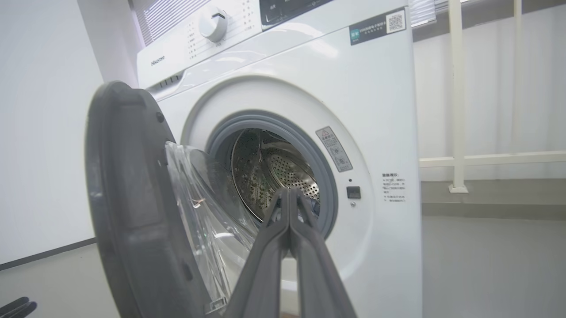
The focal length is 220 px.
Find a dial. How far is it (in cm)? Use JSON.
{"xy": [213, 24], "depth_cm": 35.9}
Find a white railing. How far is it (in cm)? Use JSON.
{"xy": [504, 157], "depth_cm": 95.5}
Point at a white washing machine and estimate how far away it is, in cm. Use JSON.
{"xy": [284, 73], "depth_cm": 33.5}
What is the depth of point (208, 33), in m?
0.370
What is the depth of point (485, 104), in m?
0.957
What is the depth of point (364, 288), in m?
0.405
